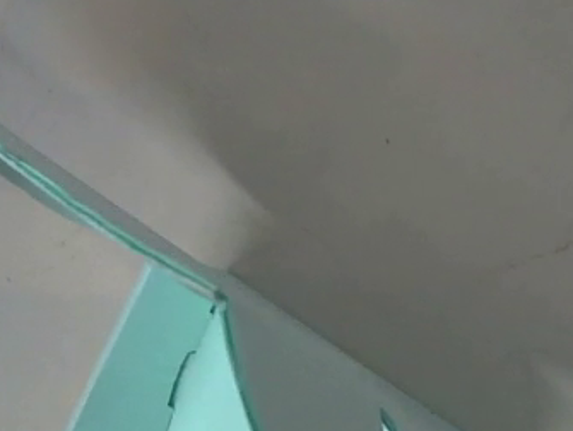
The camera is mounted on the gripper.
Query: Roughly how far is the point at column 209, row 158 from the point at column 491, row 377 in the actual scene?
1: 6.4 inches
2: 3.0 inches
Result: 1: 6.4 inches
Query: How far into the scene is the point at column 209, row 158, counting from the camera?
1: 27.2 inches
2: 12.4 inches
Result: 2: 12.4 inches
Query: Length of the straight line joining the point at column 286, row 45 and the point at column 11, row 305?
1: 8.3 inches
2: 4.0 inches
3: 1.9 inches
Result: 1: 8.3 inches
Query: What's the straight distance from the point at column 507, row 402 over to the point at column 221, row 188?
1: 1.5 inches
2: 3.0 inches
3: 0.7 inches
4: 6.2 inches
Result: 4: 6.2 inches
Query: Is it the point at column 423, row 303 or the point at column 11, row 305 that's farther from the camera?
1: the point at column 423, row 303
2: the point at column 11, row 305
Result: 2: the point at column 11, row 305
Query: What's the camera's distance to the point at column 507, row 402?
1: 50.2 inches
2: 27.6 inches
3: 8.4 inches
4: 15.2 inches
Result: 3: 8.4 inches
